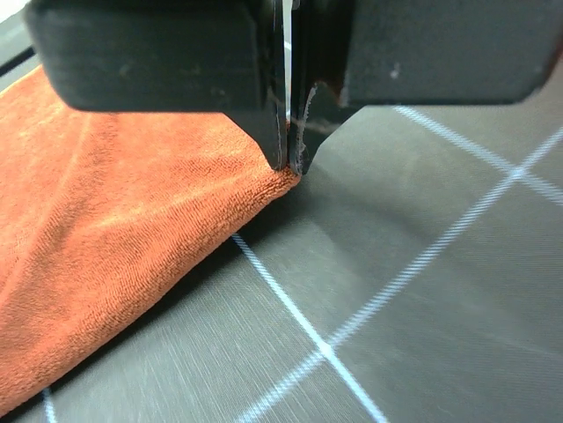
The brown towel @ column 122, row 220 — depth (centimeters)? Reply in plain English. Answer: The camera is separated from the brown towel @ column 122, row 220 by 17.2 centimeters.
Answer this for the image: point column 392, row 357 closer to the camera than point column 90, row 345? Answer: Yes
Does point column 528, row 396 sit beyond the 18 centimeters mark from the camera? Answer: No
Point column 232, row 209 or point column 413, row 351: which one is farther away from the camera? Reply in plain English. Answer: Comparing point column 232, row 209 with point column 413, row 351, the object at greater depth is point column 232, row 209.
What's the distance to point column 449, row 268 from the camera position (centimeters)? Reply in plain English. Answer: From the viewpoint of this photo, point column 449, row 268 is 12.8 centimeters away.
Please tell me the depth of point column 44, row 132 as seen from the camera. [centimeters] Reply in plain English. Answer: Relative to the camera, point column 44, row 132 sits at a depth of 24.5 centimeters.
